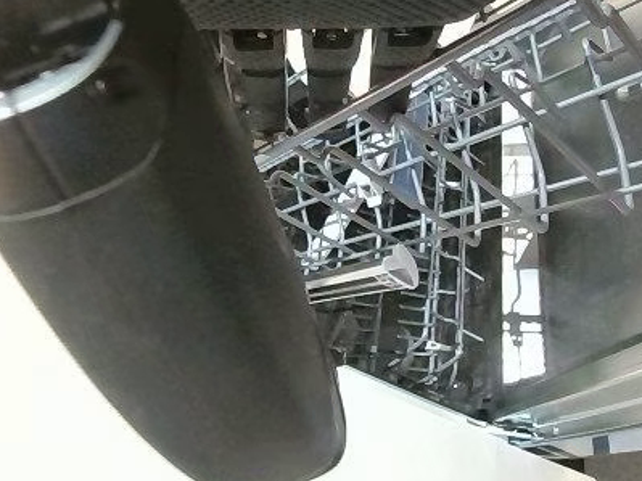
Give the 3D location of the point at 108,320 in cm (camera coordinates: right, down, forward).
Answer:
(-3.1, 1.2, 6.8)

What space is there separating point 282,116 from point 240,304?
11.2 cm

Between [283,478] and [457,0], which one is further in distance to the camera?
[283,478]

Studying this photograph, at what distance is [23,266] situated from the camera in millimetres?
63

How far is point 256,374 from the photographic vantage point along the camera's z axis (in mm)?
83

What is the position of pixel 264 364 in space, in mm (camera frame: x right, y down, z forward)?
(-10, 21, 83)

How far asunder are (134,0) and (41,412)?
0.26m

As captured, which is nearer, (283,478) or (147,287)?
(147,287)

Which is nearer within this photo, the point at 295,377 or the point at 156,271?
the point at 156,271

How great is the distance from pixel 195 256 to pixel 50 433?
238 mm

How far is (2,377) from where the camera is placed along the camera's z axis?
23.3 centimetres

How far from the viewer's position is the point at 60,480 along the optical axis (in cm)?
24.5

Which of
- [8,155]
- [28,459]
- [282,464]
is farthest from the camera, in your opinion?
[28,459]

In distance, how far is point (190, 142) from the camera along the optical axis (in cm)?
6.1

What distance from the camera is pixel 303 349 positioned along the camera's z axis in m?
0.09

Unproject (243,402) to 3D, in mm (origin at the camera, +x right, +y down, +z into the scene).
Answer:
(-14, 28, 85)

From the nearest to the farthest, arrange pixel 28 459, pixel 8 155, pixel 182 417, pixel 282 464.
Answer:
pixel 8 155
pixel 182 417
pixel 282 464
pixel 28 459

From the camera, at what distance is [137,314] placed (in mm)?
68

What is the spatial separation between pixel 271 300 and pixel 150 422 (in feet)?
0.10

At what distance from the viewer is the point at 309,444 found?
119 millimetres

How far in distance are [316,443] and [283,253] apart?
0.06 meters

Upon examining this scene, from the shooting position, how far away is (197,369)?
0.252 feet
